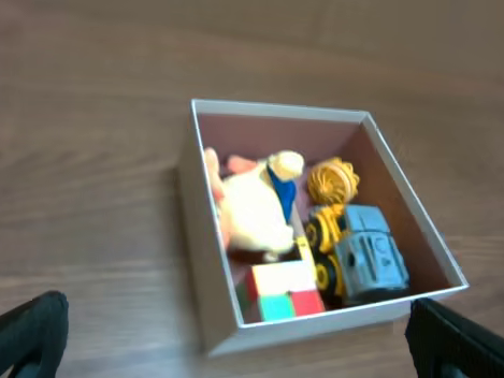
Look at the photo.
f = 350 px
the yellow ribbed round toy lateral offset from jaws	right by 3.8 inches
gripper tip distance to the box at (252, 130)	10.3 inches
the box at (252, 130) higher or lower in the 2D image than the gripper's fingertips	higher
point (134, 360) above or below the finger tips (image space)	below
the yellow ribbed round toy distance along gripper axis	10.3 inches
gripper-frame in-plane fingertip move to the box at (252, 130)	right by 0.5 inches and down by 1.2 inches
